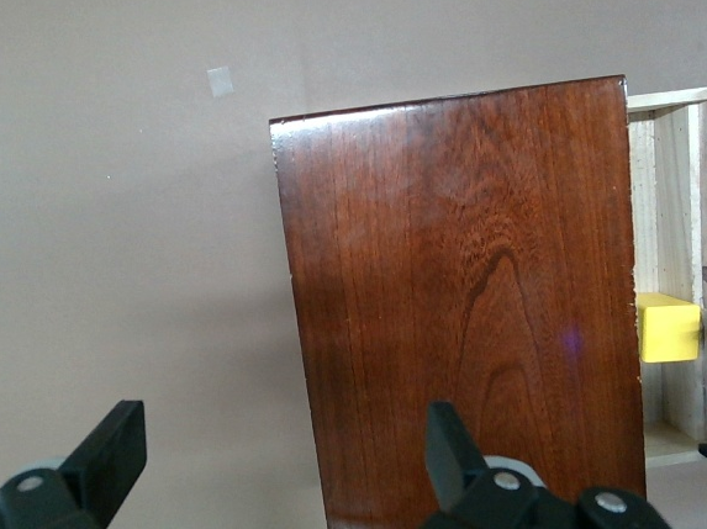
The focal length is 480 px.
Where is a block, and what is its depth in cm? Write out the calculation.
Location: (666, 328)
Opposite edges: (668, 295), (668, 363)
Apparent size = 363 - 295 = 68 px
Physical size: about 5.9 cm
Distance from the camera = focal length * physical size / apparent size = 480 * 5.9 / 68 = 41.6 cm
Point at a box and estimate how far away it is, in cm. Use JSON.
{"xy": [459, 295], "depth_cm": 35.0}
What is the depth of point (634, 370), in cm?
36.2
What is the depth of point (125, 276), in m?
0.55
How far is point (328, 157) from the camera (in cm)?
33.6
